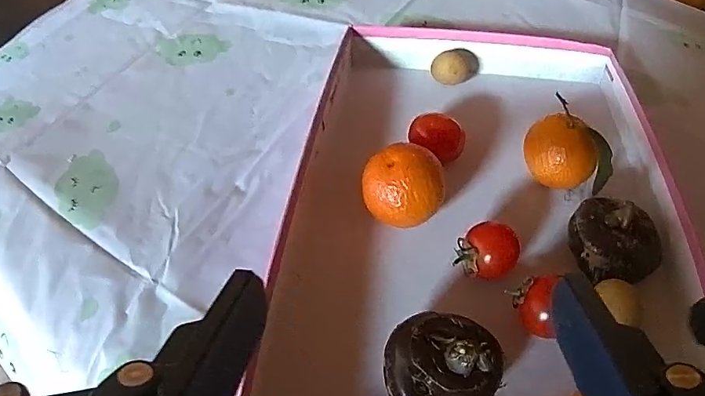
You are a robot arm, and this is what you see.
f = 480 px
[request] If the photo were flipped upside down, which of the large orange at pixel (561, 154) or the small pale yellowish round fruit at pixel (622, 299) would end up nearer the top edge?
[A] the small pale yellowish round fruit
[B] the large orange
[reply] A
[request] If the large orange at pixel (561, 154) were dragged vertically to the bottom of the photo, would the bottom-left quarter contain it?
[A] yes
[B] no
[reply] B
